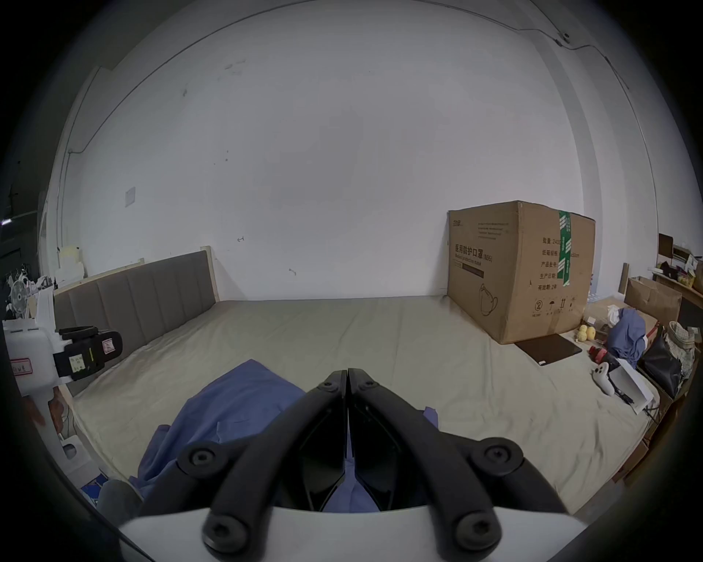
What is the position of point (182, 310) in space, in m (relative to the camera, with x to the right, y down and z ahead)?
(-0.931, 0.156, 0.891)

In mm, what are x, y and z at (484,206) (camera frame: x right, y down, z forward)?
(531, -301, 685)

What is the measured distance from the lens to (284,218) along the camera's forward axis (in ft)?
3.706

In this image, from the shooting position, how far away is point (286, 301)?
119.0cm

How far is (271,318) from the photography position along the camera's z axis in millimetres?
949

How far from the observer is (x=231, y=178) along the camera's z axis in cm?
107.4

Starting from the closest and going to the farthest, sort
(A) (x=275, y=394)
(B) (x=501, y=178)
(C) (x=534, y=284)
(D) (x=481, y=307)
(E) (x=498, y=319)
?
(A) (x=275, y=394), (C) (x=534, y=284), (E) (x=498, y=319), (D) (x=481, y=307), (B) (x=501, y=178)

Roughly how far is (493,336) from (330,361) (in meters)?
0.606

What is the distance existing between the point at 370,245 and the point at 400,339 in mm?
597

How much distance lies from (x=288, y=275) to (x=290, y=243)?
19.1 centimetres

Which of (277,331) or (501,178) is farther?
(501,178)

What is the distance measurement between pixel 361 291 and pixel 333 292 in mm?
168

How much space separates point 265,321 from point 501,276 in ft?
3.274

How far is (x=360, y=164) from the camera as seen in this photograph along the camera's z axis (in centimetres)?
102.9

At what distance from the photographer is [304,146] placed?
1.013 metres

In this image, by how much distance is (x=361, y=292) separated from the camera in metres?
1.209

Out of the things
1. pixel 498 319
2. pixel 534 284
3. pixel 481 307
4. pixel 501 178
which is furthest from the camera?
pixel 501 178

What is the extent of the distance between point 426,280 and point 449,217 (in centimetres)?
39.3

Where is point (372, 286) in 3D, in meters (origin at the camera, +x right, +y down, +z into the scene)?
(0.123, 0.029, 1.198)

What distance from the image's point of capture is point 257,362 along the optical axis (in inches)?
23.34

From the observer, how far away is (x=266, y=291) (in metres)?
1.243

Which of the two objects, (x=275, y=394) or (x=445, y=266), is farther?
(x=445, y=266)

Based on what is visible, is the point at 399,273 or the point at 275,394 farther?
the point at 399,273
